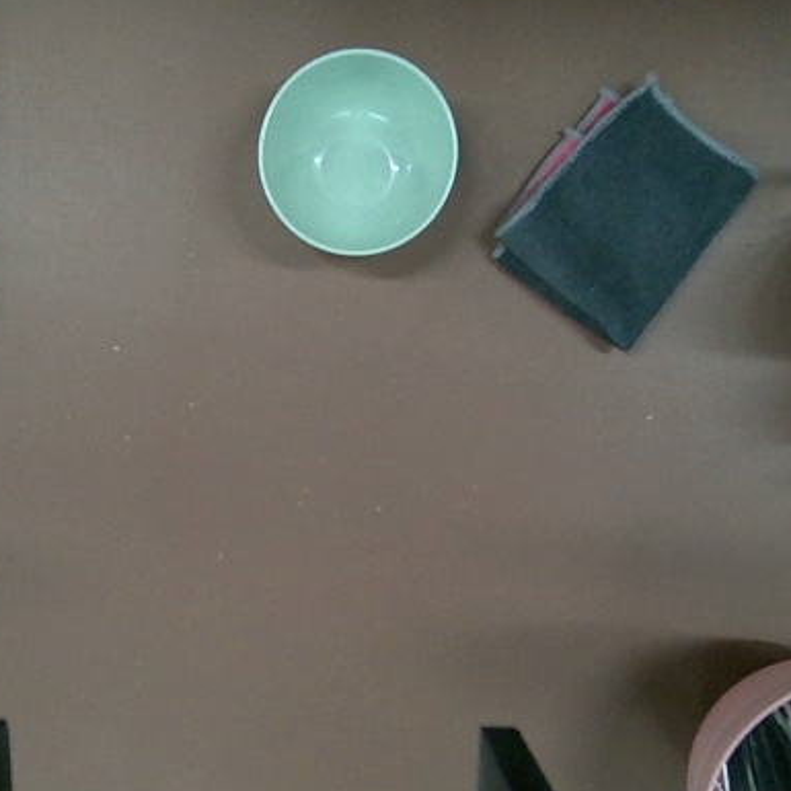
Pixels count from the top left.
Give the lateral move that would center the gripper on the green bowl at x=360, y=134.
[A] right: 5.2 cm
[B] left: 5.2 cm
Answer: [A]
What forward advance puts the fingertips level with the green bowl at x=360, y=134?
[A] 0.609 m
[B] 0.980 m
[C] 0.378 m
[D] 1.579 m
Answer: [C]
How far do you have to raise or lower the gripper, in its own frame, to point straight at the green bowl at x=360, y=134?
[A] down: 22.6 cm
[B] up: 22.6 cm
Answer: [B]
